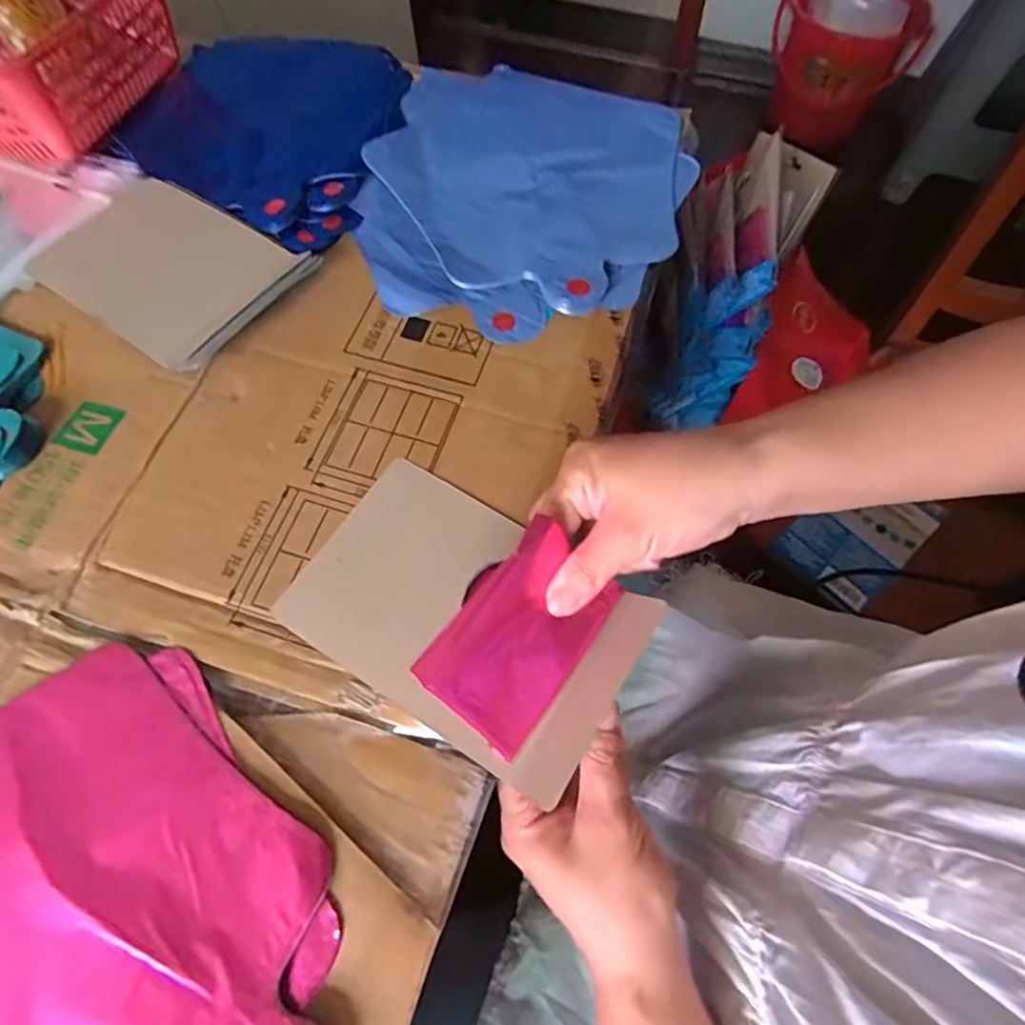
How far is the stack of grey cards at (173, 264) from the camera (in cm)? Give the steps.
Endpoints: (28, 269), (319, 258)
Actual span ≈ 20.0 cm
Span in pixels = √((319 - 28)² + (269 - 258)²) = 291 px
Focal length ≈ 600 px
Depth = focal length × actual span / span in pixels = 600 × 20.0 / 291 = 41.2 cm
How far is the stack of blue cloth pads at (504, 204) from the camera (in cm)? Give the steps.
Endpoints: (355, 198), (686, 198)
Actual span ≈ 24.3 cm
Span in pixels = 686 - 355 = 331 px
Depth = focal length × actual span / span in pixels = 600 × 24.3 / 331 = 44.0 cm
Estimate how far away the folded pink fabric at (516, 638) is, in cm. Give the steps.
Endpoints: (568, 536), (446, 707)
Actual span ≈ 9.9 cm
Span in pixels = √((568 - 446)² + (707 - 536)²) = 210 px
Depth = focal length × actual span / span in pixels = 600 × 9.9 / 210 = 28.3 cm
